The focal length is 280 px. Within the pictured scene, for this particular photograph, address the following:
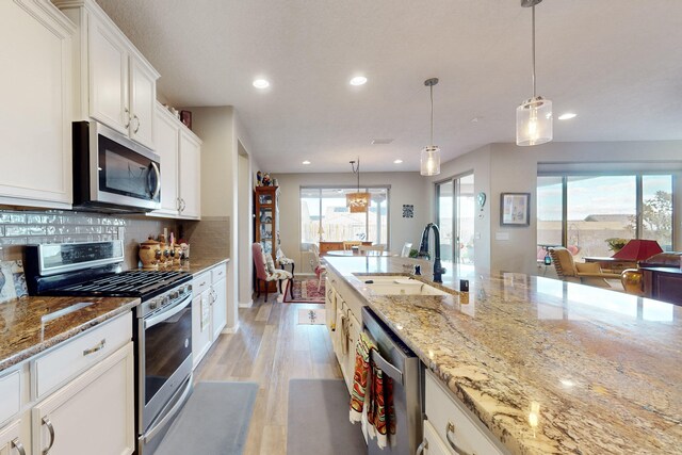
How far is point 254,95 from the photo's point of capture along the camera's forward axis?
2.98 meters

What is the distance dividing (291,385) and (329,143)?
367cm

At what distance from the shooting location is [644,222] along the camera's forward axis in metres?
5.14

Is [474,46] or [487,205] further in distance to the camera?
[487,205]

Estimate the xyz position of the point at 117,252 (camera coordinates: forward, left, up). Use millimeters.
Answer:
(2051, 1635, -179)

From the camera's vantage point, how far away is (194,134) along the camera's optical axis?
299 centimetres

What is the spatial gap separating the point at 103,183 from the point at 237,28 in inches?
54.2

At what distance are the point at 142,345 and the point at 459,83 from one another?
3.29m

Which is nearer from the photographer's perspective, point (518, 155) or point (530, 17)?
point (530, 17)

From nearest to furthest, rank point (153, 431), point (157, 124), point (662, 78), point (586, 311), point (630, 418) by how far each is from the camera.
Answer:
point (630, 418)
point (586, 311)
point (153, 431)
point (157, 124)
point (662, 78)

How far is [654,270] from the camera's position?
2.49m

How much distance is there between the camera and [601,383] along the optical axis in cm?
58

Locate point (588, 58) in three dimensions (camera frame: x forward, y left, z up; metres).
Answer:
(2.38, -2.11, 1.44)

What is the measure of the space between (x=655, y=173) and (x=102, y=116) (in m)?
7.95

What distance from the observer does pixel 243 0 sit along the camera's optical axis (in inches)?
68.6

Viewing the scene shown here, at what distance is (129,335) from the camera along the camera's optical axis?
136 centimetres

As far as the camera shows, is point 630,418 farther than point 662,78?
No

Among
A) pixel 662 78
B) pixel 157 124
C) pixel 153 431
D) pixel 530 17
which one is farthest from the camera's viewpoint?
pixel 662 78

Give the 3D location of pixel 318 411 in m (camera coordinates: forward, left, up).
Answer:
(1.92, 0.16, -1.26)

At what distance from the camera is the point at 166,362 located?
5.42ft

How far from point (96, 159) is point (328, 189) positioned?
19.6 feet

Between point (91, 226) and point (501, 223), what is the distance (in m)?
5.33

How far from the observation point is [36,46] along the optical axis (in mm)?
1236
